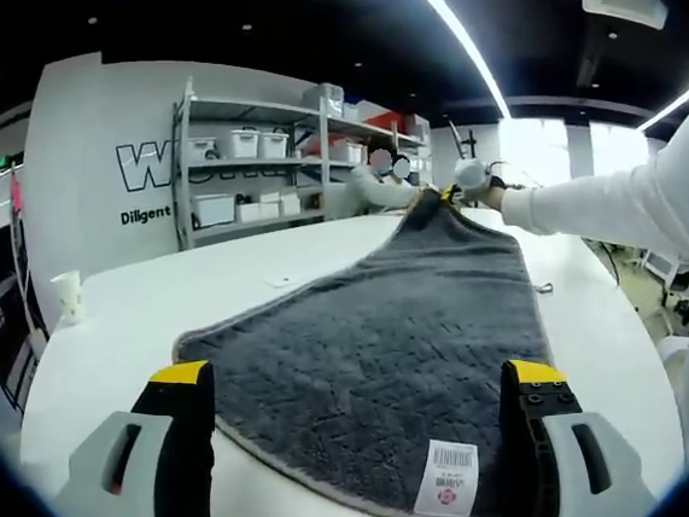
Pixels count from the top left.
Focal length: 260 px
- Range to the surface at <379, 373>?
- 0.19 m
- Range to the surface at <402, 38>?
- 2.16 m
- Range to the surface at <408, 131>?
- 4.86 m
